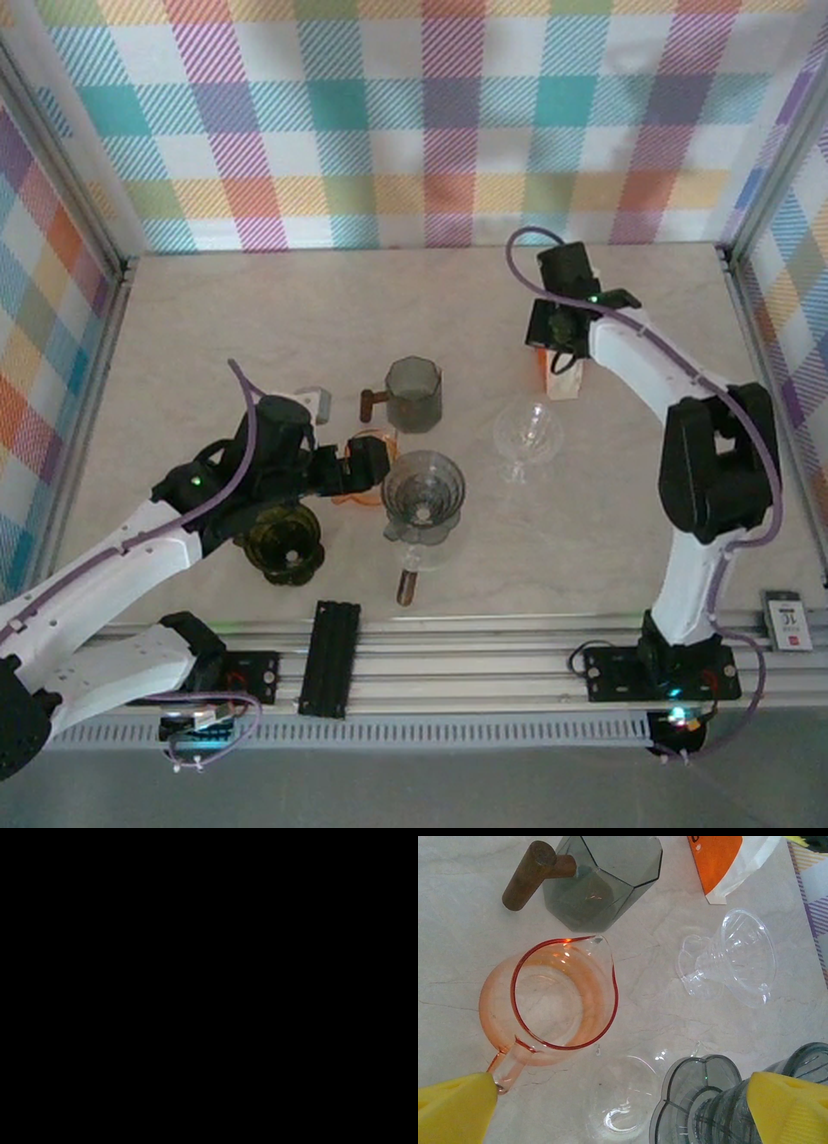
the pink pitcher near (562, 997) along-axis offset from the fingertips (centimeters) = 15.7
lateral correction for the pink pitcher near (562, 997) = left
